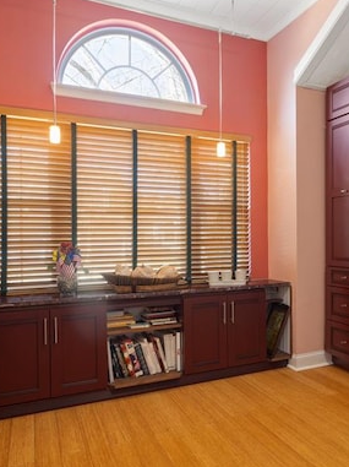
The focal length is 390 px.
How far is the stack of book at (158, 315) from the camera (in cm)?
327.3
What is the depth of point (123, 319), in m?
3.154
